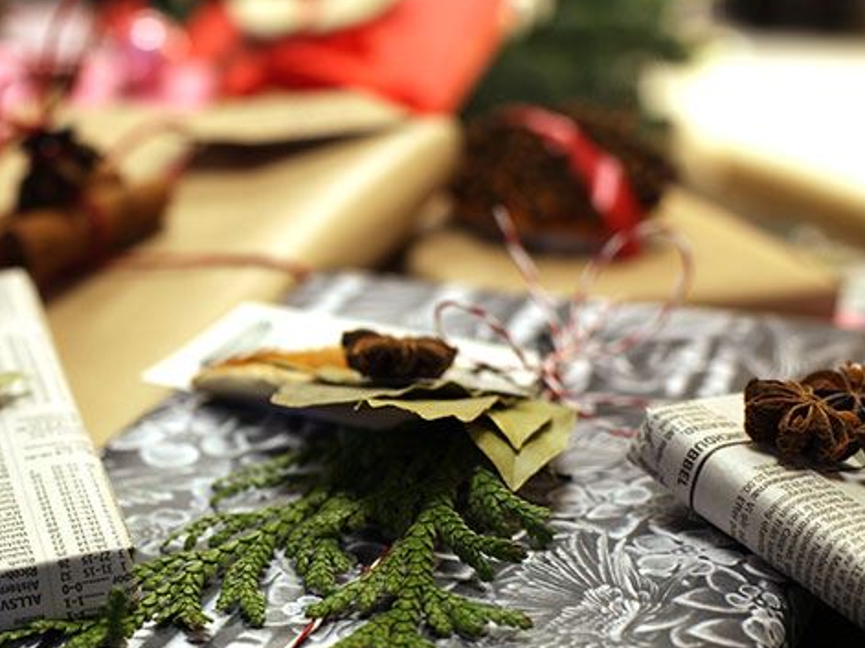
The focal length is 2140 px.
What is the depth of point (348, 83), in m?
0.78
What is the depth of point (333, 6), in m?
0.80
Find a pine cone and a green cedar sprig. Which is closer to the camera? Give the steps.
Pine cone: at (550, 175), depth ≈ 69.9 cm
Green cedar sprig: at (311, 536), depth ≈ 51.7 cm
Depths: 51.7 < 69.9
Closer: green cedar sprig
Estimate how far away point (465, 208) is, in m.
0.72
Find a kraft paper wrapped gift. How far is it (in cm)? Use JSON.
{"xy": [212, 213], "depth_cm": 70.4}
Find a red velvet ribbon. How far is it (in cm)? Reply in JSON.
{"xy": [586, 169], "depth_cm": 69.7}
